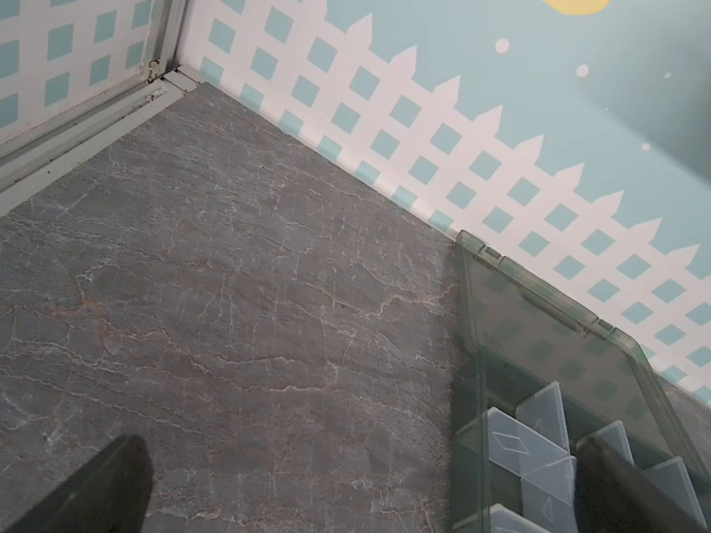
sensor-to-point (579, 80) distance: 0.455 m
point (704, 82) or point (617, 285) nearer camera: Point (704, 82)
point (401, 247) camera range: 0.499 m
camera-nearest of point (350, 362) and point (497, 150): Point (350, 362)
